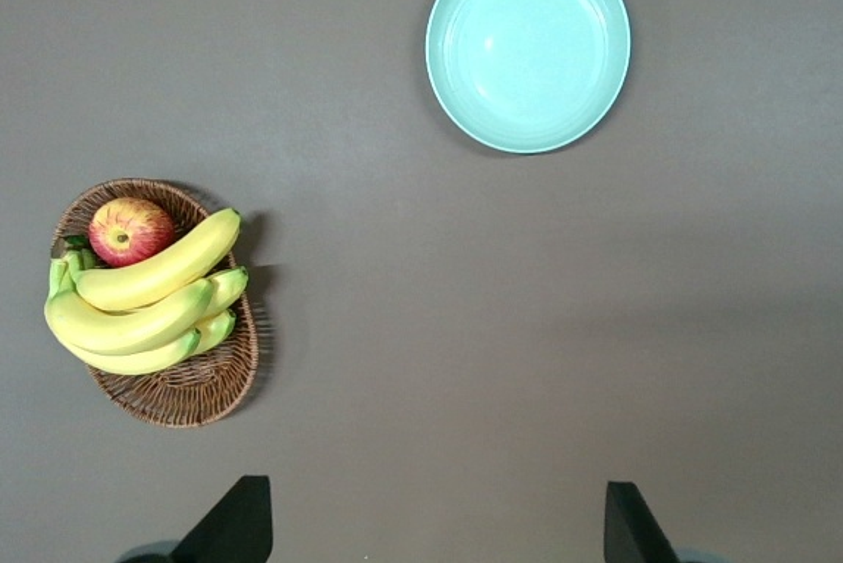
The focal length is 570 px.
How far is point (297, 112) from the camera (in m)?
0.597
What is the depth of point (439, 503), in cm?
68.4
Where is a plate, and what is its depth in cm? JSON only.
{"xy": [526, 43], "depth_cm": 57.0}
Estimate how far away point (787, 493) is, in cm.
66.2
